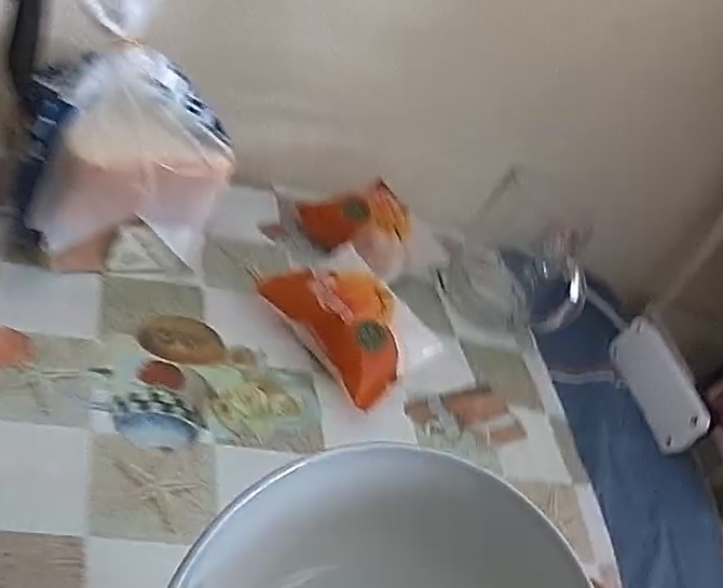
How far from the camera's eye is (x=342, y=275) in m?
0.429

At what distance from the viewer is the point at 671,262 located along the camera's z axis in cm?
72.0

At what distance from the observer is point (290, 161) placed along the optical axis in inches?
21.75

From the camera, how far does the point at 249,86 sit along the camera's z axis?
19.68 inches

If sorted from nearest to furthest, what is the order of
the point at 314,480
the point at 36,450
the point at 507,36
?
1. the point at 314,480
2. the point at 36,450
3. the point at 507,36

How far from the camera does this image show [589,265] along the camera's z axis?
27.69 inches

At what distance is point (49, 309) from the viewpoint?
35.7 cm

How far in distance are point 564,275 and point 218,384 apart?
271 mm

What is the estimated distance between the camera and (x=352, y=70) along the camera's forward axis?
510 millimetres

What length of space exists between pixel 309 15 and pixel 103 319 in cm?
27.6

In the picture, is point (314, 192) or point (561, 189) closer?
point (314, 192)

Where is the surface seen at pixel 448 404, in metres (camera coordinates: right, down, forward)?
(0.061, 0.072, 0.449)

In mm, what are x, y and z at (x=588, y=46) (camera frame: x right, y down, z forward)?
(209, -219, 531)

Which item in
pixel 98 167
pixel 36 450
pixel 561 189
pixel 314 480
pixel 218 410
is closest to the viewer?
pixel 314 480

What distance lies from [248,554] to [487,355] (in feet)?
1.344

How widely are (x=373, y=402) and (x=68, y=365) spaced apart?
18.1cm

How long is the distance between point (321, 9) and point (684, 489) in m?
0.484

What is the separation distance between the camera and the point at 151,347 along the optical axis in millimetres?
369

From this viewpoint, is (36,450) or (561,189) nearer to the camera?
(36,450)

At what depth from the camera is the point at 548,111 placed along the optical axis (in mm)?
570

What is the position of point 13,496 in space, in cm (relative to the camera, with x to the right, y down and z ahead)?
(-16.1, 9.2, 26.7)

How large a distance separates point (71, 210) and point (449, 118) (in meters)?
0.338

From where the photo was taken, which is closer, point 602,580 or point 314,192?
point 602,580
